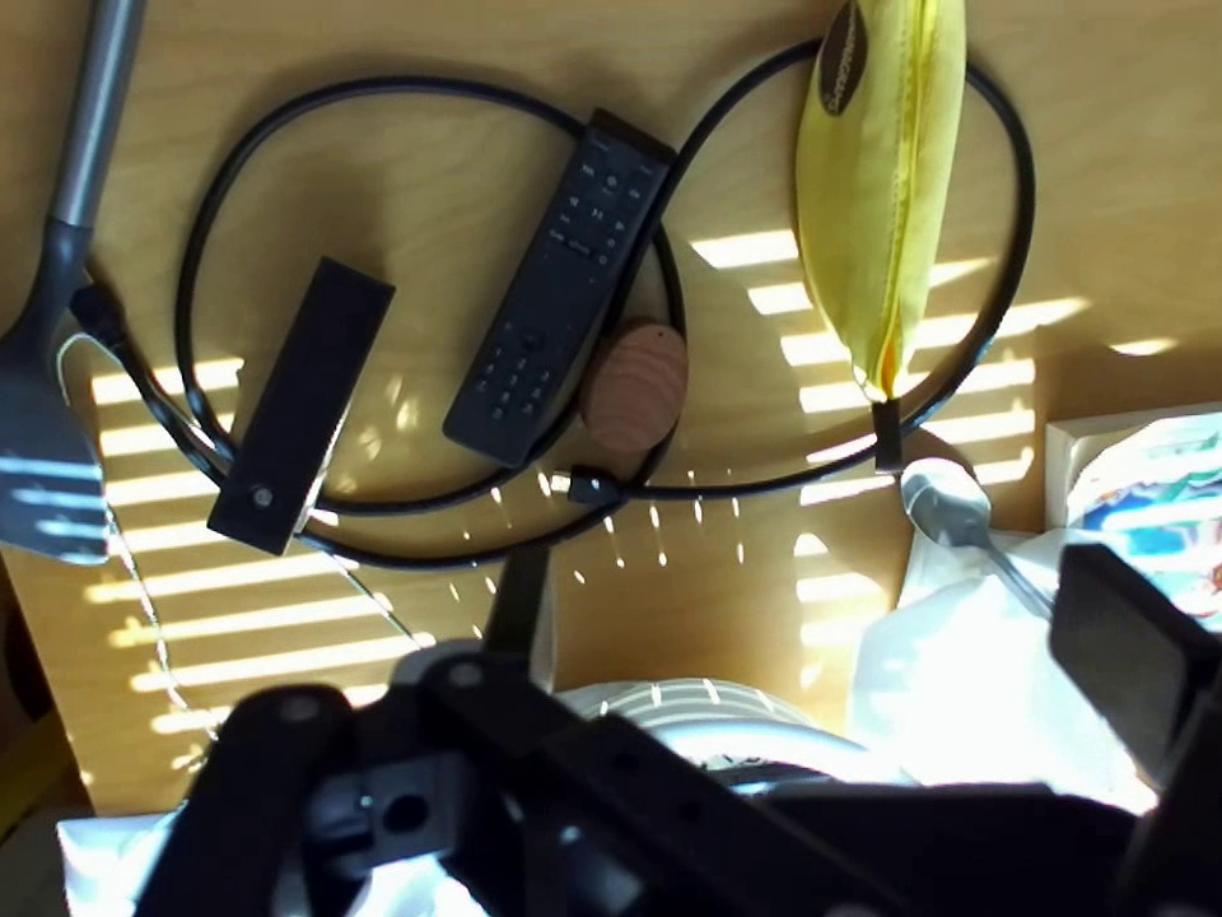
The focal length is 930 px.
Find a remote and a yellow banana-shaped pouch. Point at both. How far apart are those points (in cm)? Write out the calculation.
Remote: at (564, 285), depth ≈ 47.3 cm
Yellow banana-shaped pouch: at (882, 178), depth ≈ 44.2 cm
Offset across the image ≈ 15.9 cm
Depth offset = 47.3 - 44.2 = 3.1 cm
Straight-line distance = √(offset across the image² + depth offset²) = √(15.9² + 3.1²) = 16.2 cm
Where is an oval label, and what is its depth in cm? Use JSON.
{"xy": [843, 57], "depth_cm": 45.1}
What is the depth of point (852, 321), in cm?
47.0
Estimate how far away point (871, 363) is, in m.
0.468
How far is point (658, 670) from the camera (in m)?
0.552
